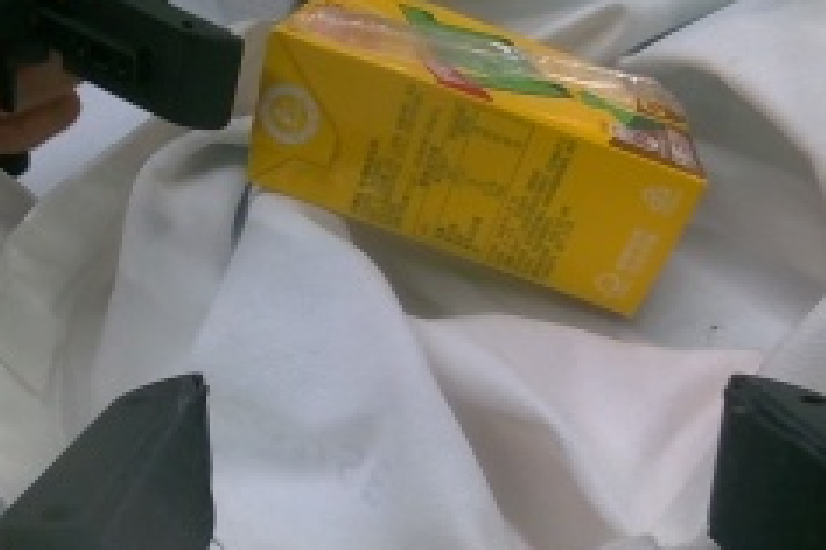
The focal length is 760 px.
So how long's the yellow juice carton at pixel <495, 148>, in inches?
In the real world, the longest dimension of the yellow juice carton at pixel <495, 148> is about 4.3 inches.
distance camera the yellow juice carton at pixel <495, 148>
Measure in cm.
In this image, the depth of the yellow juice carton at pixel <495, 148> is roughly 18.3 centimetres.
